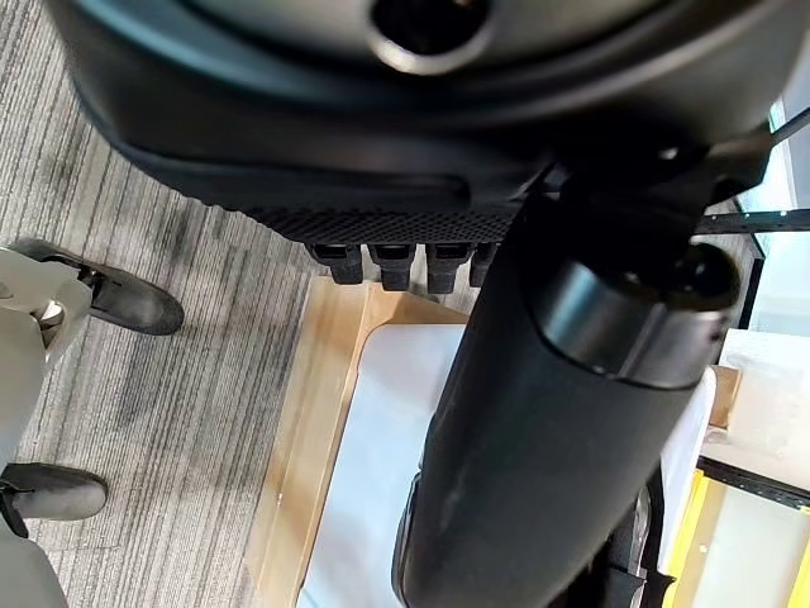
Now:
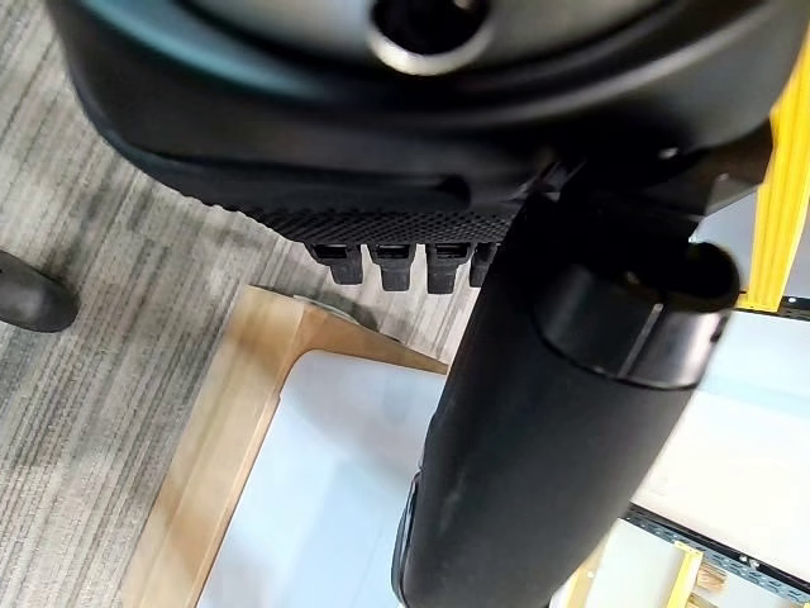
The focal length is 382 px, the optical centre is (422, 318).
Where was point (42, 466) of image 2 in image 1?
[172, 450]
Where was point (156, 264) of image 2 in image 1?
[240, 266]
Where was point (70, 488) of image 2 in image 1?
[195, 467]
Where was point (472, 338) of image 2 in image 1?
on the gripper
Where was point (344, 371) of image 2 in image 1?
[413, 340]
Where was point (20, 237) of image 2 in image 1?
[131, 255]
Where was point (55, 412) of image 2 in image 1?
[176, 402]
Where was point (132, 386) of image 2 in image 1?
[234, 377]
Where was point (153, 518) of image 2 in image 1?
[265, 492]
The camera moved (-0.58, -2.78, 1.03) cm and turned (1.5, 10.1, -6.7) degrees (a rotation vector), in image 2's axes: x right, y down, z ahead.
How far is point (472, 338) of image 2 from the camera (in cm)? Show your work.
Match in image 1: it moves with the camera, so can't triangulate
Depth by eye ≈ 6.9 cm
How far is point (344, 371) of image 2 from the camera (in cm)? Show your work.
Match in image 1: (413, 340)
Lens distortion: small
With the camera's turn undone = (413, 340) rotated by (-1.5, -10.1, 6.7) degrees = (342, 345)
Shift in y = 345 - 371 = -26 px
Pixels from centre = 345 - 318 = 27 px
Depth = (focal length · move down - pixels from centre · move ahead) / shift = (382 · (-2.78) - 27 · 1.03) / (-26) = (-1061.96 - 27.81) / (-26) = -1089.77 / (-26) = 41.9 cm
